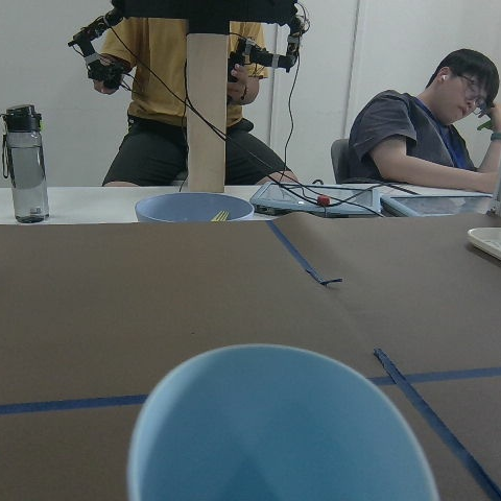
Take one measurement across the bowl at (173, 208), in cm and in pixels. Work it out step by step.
Physical span ≈ 19.8 cm
Edge pixels: (135, 207), (253, 207)
Span in pixels = 253 − 135 = 118 px
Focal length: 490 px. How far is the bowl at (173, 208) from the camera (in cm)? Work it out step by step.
Distance from the camera = focal length × physical span ÷ span in pixels = 490 × 19.8 ÷ 118 = 82.2 cm
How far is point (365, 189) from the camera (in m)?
1.238
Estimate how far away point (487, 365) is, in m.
0.374
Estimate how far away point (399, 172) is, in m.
1.477
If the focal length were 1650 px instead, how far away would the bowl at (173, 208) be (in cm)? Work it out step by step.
Distance from the camera = focal length × physical span ÷ span in pixels = 1650 × 19.8 ÷ 118 = 276.9 cm
